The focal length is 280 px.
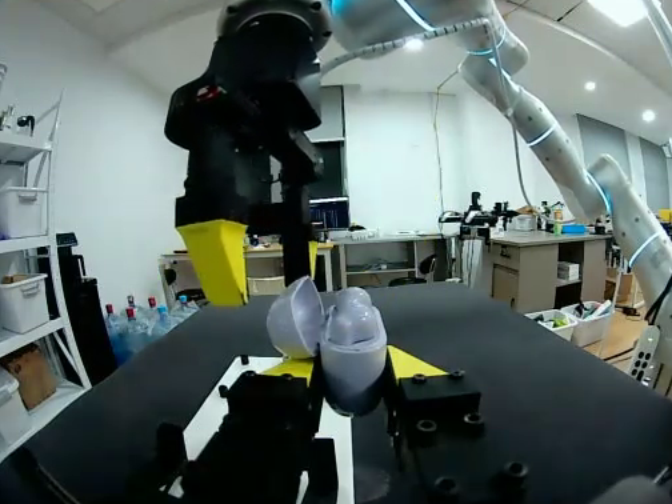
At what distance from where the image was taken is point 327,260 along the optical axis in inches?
88.59

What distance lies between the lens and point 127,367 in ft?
1.029

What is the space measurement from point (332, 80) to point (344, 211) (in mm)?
1482

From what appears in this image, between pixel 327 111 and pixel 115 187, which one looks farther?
pixel 327 111

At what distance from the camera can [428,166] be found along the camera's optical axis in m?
2.901

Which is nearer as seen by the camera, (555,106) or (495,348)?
(495,348)

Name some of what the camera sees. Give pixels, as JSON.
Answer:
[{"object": "case", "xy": [342, 342]}]

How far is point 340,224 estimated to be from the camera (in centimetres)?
268.9

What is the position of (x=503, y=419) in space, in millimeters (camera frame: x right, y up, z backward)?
(154, -161, -196)

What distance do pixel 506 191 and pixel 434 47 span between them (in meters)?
1.775

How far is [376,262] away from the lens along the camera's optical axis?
2.786 metres

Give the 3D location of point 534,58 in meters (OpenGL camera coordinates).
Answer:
(1.869, 1.855, -1.690)

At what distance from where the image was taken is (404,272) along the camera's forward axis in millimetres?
2601

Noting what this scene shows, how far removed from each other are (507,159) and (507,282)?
1.815 metres

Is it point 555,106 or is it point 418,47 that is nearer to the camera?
point 418,47

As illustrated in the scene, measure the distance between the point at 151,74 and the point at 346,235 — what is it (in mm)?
2536

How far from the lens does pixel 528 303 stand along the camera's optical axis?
1555mm

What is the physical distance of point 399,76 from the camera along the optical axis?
2570 millimetres
